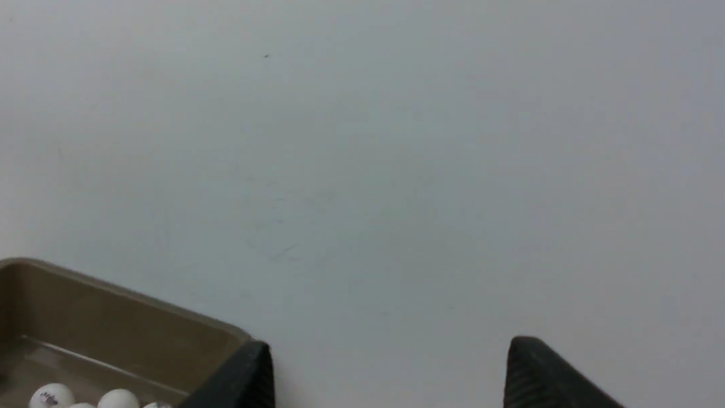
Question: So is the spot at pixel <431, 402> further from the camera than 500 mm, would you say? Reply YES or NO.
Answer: YES.

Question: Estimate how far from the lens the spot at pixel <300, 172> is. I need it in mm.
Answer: About 617 mm.

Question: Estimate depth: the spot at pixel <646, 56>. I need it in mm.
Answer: About 523 mm.

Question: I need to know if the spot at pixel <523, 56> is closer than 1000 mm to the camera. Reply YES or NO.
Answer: YES.

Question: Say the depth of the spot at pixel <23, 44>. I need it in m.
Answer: About 0.633 m.

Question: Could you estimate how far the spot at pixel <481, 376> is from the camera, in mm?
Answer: About 643 mm.

